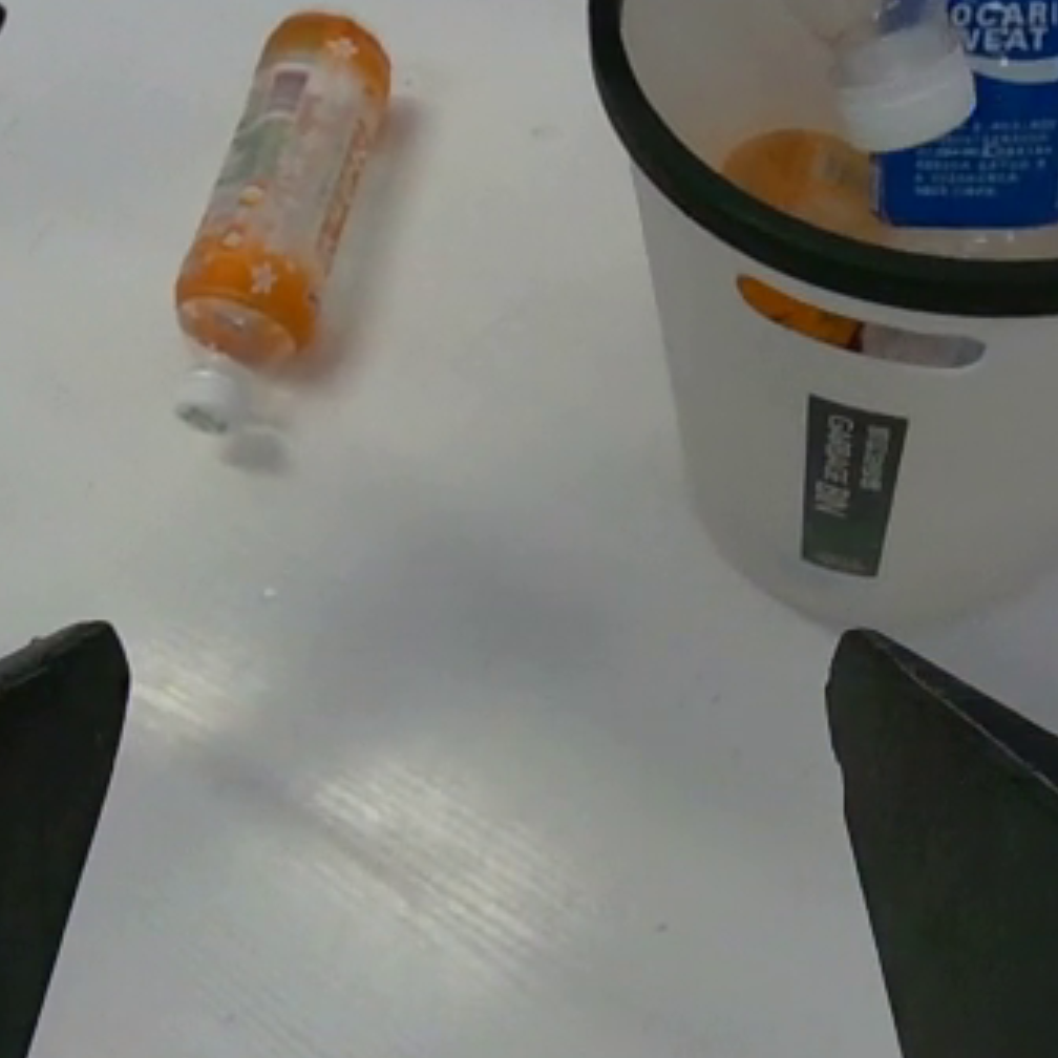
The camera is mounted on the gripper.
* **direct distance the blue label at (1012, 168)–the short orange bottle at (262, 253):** 31.5 centimeters
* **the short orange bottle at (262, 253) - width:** 5.9 centimeters
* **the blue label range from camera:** 35.3 centimeters
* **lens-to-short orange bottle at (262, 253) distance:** 53.9 centimeters
